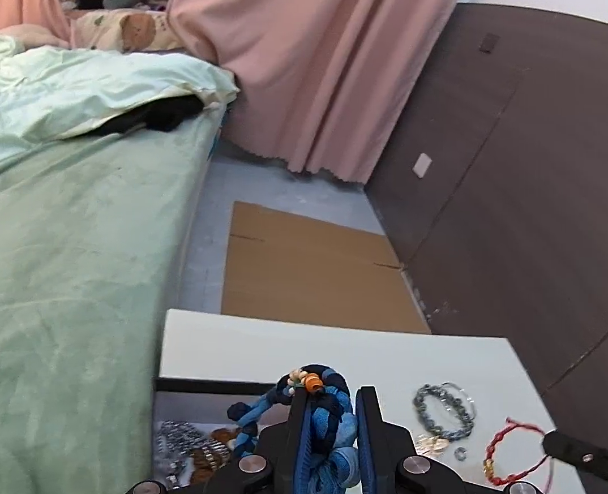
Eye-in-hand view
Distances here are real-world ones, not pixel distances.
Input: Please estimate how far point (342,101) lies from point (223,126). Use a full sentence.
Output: As the crow flies, point (342,101) to point (223,126) is 54.3cm.
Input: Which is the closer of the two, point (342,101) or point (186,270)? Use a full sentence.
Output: Between point (342,101) and point (186,270), the one that comes first in depth is point (186,270).
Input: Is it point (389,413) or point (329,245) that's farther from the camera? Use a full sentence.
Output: Between point (389,413) and point (329,245), the more distant from the lens is point (329,245).
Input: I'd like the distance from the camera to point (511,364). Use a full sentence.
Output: Looking through the camera, point (511,364) is about 38.2cm away.
